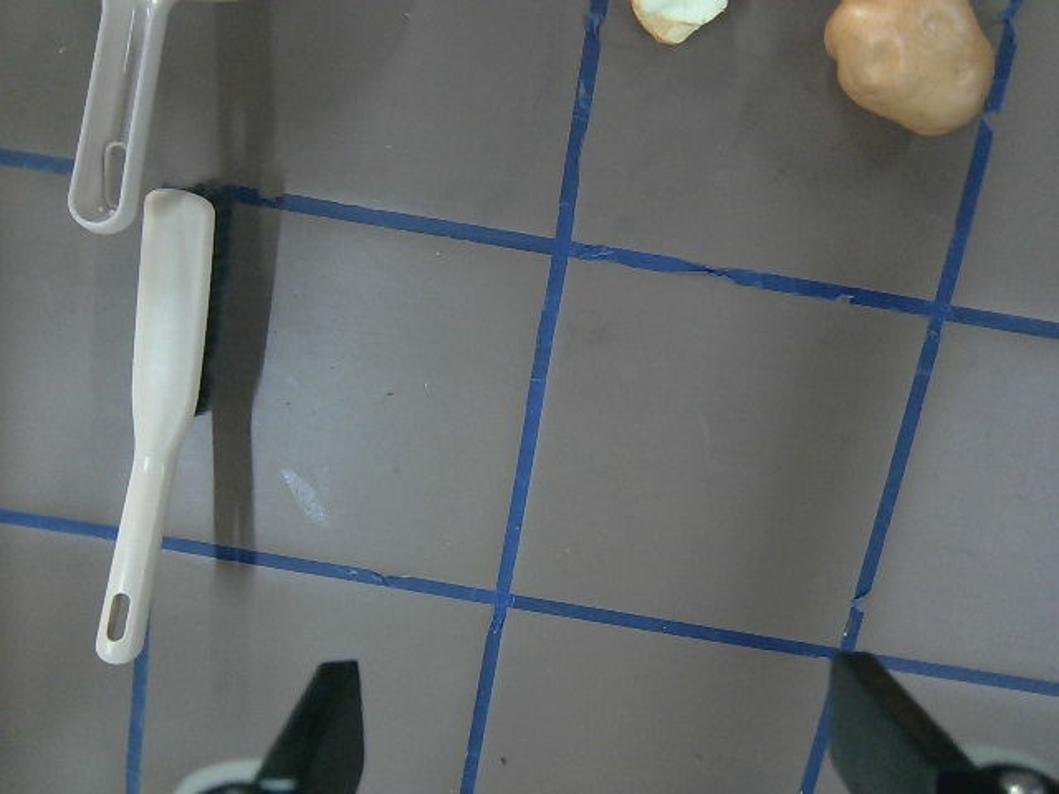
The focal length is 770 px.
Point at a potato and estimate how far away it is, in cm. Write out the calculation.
Position in the image: (910, 57)
Edges: (836, 67), (993, 67)
Span in pixels = 993 − 836 = 157 px
True span ≈ 8.0 cm
Distance = focal length × true span / span in pixels = 770 × 8.0 / 157 = 39.2 cm
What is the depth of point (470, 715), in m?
0.544
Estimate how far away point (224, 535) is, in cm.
52.4
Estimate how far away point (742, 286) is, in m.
0.473
